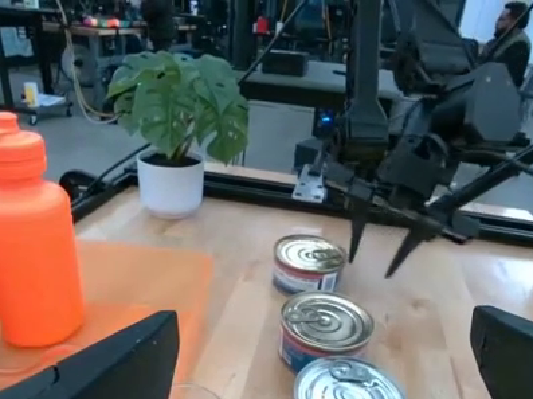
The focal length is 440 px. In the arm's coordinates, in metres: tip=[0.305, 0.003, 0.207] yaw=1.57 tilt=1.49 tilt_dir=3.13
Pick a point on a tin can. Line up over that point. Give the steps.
Tin can: at (328, 327)
Where the gripper would land: below the image
Gap right in the image ≈ 0.048 m
Gap up in the image ≈ 0.229 m
Image right, in the arm's axes = (cos(yaw), sin(yaw)) = (cos(1.57), sin(1.57)) = (0.001, 1.000)
Image up, in the arm's axes = (-sin(yaw), cos(yaw)) = (-1.000, 0.001)
Move = gap right · image right + gap up · image up = 0.048 · (0.001, 1.000) + 0.229 · (-1.000, 0.001) = (-0.229, 0.048) m
Target = tip + move = (0.305, 0.003) + (-0.229, 0.048) = (0.076, 0.051) m
Distance to move = √((-0.229)² + 0.048²) = 0.234 m
Lined up before the move (within 0.02 m)? 0.234 ≥ 0.02, so no
